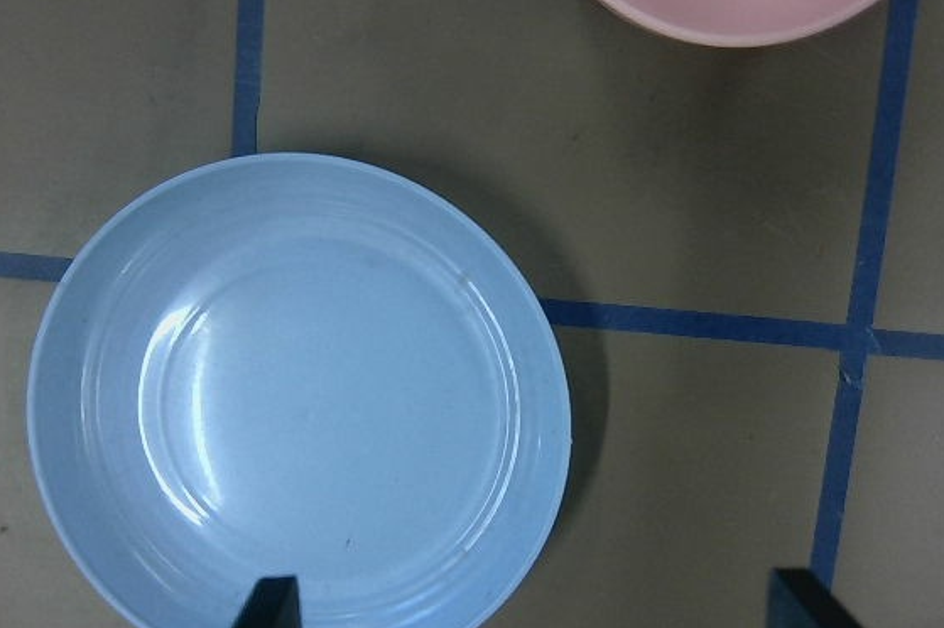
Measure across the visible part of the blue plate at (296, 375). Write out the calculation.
True size ≈ 20.0 cm
Edges: (33, 362), (566, 469)
Apparent size = sqrt((566 - 33)^2 + (469 - 362)^2) = 544 px
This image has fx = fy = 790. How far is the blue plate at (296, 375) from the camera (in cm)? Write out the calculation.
Depth = focal length * true size / apparent size = 790 * 20.0 / 544 = 29.0 cm
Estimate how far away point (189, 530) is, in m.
0.312
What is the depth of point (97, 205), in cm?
30.6
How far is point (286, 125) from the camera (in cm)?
29.9
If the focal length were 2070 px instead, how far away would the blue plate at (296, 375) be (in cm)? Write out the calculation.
Depth = focal length * true size / apparent size = 2070 * 20.0 / 544 = 76.1 cm
